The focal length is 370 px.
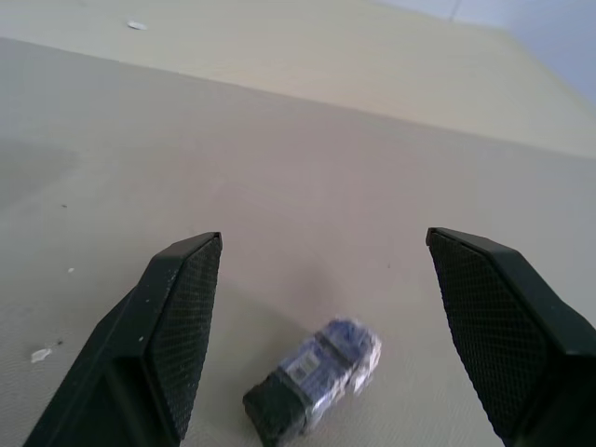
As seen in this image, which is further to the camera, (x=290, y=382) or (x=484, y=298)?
(x=290, y=382)

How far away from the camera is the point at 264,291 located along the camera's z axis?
14.4cm

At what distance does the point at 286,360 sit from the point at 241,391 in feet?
0.063

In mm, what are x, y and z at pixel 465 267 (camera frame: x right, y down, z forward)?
(38, 10, 81)

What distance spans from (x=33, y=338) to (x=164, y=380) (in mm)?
85

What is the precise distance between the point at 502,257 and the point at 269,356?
3.34 inches

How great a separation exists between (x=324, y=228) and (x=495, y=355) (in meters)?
0.115

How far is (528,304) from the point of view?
6.3cm

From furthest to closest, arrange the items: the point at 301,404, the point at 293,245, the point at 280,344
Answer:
the point at 293,245 → the point at 280,344 → the point at 301,404

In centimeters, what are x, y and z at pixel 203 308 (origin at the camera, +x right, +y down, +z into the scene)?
(-2.1, 2.0, 8.5)

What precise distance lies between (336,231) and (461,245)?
3.81 inches

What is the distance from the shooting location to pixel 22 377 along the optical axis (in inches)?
4.32

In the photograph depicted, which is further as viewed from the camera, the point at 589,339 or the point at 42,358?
the point at 42,358

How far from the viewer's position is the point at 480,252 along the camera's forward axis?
0.077 meters

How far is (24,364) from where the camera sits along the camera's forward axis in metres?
0.112

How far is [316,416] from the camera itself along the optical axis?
0.111 metres

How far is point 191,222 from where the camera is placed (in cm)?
16.7

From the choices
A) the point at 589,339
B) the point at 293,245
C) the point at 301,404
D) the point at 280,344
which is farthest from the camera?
the point at 293,245

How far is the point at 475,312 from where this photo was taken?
0.076 meters

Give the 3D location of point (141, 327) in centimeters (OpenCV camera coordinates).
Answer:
(-2.5, 1.8, 6.0)

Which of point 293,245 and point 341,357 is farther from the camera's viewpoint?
point 293,245

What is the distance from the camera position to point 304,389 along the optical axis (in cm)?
10.9
